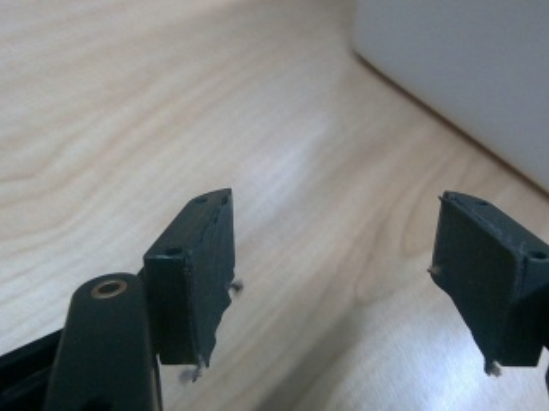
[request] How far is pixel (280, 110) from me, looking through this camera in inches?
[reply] 6.9 inches
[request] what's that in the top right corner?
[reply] it's a plain, pale grey object with a rounded corner, sitting on the wooden surface.
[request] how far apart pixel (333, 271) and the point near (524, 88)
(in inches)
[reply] 3.9 inches
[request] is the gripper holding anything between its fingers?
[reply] no, nothing
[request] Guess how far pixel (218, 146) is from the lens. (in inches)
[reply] 6.4 inches
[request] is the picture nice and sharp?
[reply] not really, it's a bit soft and grainy, especially toward the background.
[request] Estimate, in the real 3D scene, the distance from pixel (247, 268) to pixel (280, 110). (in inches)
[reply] 3.1 inches
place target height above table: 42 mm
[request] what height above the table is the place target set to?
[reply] the place target is set to 42 mm above the table.
